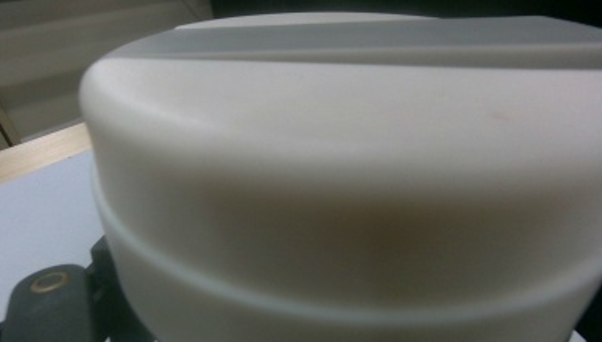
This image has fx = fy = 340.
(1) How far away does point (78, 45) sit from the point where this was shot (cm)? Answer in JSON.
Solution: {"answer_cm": 118.1}
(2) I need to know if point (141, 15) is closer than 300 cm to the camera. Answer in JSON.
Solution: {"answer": true}
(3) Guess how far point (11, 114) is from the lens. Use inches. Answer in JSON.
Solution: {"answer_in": 43.3}
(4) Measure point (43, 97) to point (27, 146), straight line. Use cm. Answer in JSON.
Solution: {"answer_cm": 109.0}
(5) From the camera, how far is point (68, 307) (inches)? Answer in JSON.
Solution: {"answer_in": 2.4}
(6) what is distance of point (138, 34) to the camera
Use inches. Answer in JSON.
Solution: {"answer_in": 52.6}
